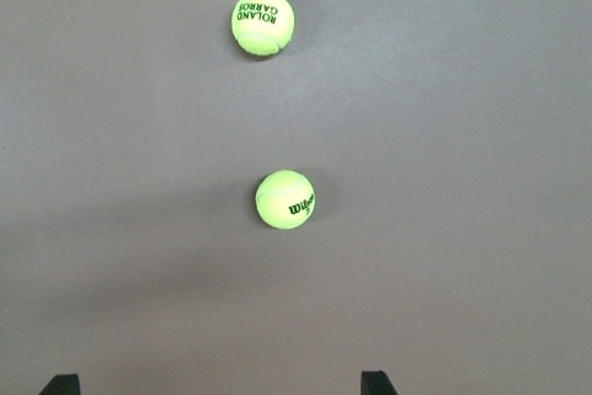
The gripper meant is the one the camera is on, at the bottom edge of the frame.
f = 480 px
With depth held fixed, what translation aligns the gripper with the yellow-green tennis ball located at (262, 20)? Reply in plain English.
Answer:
Move 1.0in right and 8.4in up.
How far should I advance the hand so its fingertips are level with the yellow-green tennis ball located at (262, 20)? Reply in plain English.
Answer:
Roughly 13.9in.
